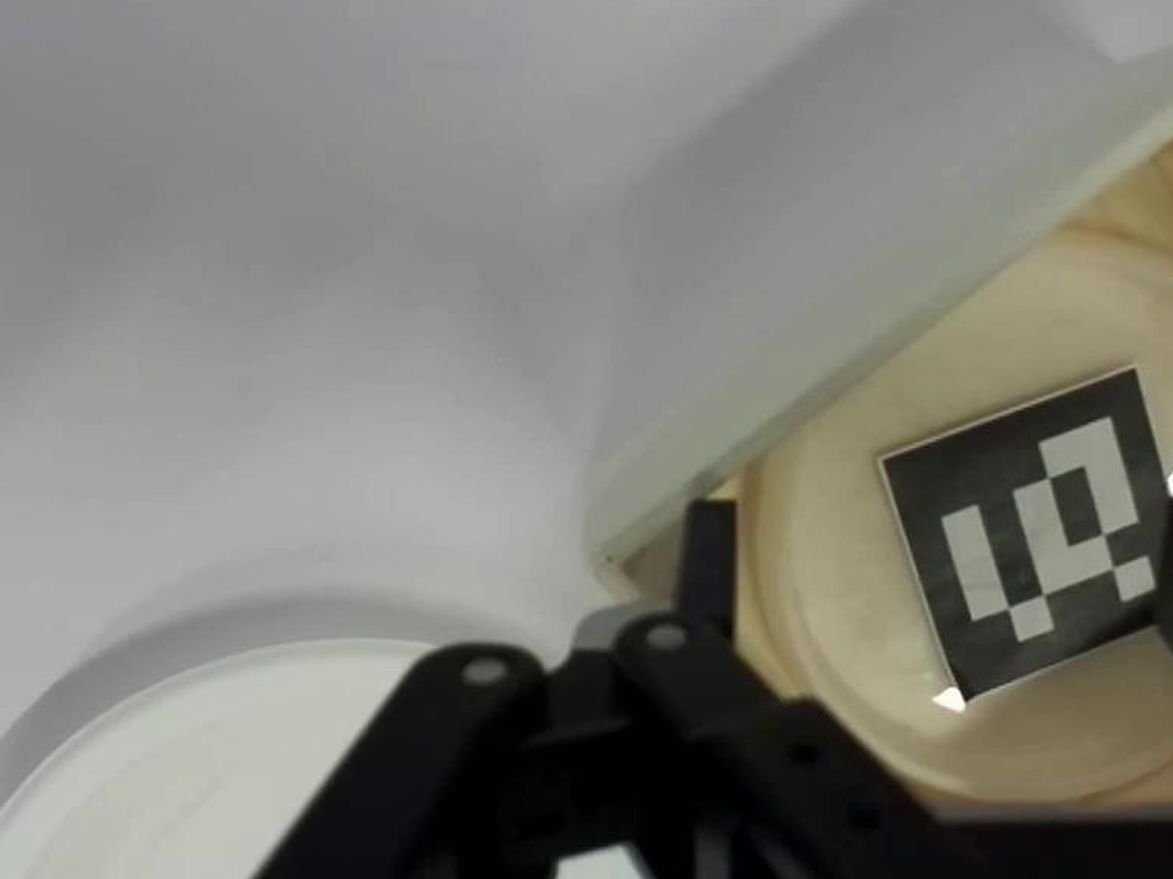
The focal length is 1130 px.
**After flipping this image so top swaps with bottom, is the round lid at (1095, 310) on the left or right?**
right

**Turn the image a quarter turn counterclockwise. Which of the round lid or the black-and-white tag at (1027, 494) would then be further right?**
the black-and-white tag

